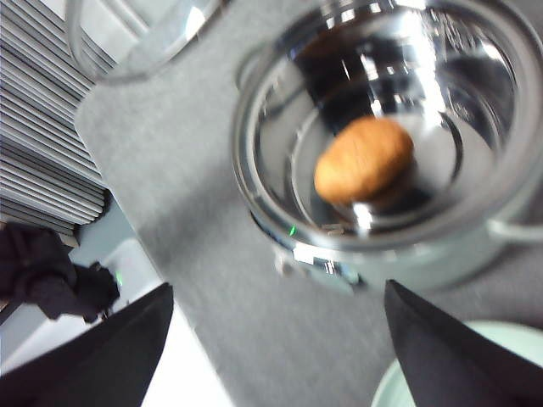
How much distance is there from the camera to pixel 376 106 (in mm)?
397

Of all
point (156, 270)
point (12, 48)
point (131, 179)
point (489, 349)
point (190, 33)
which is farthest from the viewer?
point (12, 48)

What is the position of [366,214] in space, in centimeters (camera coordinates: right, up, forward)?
(8.2, -1.1, 35.9)

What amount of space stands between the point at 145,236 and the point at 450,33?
0.423m

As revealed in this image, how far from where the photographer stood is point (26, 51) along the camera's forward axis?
3.790ft

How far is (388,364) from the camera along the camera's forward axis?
1.135ft

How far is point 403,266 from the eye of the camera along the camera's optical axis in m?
0.265

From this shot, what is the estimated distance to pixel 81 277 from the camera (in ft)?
1.520

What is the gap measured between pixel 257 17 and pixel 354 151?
0.370 meters

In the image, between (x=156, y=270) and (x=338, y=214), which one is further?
(x=156, y=270)

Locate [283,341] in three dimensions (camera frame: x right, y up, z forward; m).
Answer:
(0.005, -0.142, 0.392)

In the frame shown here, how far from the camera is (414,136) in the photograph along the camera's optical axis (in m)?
0.377

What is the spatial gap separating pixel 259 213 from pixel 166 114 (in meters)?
0.355

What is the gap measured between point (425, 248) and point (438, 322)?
156 millimetres

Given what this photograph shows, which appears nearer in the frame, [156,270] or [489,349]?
[489,349]

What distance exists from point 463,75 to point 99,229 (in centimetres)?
162.8

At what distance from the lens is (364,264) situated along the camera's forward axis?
26.4 cm

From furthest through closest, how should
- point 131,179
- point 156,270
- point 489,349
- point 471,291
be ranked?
point 131,179
point 156,270
point 471,291
point 489,349

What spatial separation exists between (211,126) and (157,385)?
0.334 m

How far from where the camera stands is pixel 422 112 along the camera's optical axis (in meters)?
0.374

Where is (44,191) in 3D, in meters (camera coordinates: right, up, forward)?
(-0.871, 0.042, 1.434)

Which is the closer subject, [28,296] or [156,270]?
[28,296]

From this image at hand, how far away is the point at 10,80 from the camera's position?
1171 millimetres
